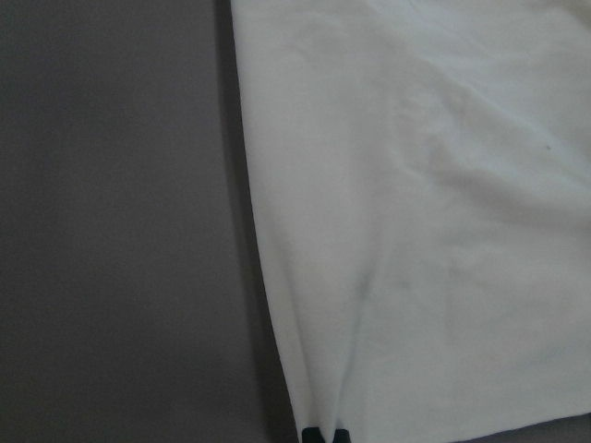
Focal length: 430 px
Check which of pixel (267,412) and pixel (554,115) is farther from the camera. pixel (554,115)
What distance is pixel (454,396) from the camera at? 173 mm
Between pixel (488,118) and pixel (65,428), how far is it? 212 mm
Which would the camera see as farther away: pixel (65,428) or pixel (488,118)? pixel (488,118)
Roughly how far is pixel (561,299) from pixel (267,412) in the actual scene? 134 mm
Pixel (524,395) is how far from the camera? 180 mm
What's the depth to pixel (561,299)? 185 mm
